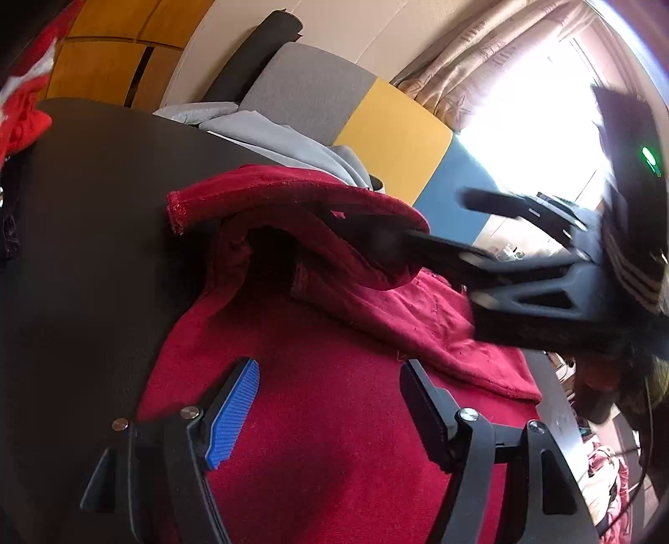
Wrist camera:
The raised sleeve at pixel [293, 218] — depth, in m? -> 0.137 m
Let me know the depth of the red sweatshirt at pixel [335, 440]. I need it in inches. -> 4.4 in
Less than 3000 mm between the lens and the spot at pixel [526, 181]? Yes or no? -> yes
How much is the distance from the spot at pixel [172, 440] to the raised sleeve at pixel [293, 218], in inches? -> 4.7 in
